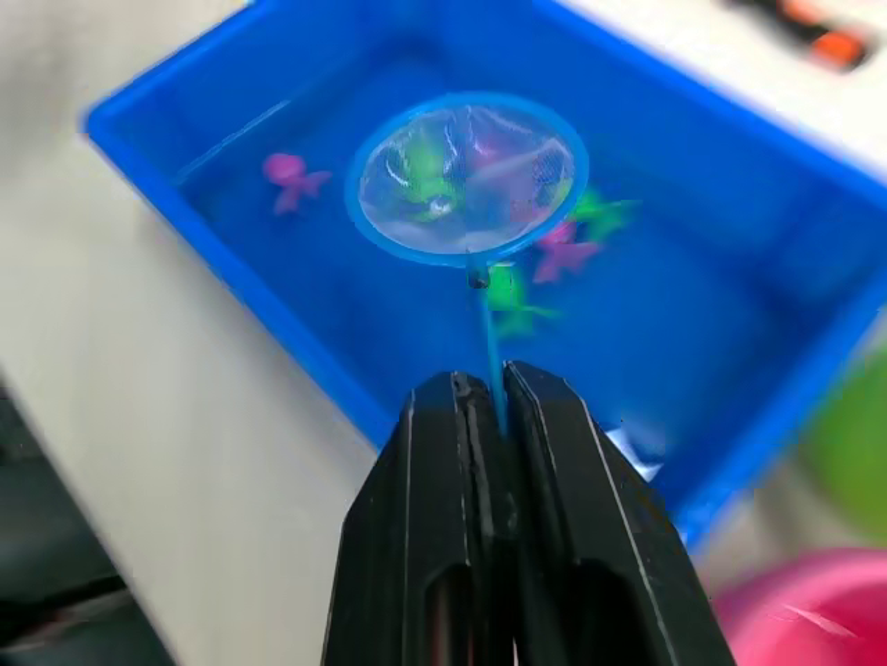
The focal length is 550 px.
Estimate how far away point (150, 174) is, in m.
0.23
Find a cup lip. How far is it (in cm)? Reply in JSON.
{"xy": [818, 579], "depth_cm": 16.2}
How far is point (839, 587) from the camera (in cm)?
16.3
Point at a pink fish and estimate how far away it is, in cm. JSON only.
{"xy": [284, 169], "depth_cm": 29.7}
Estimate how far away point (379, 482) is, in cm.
6.6
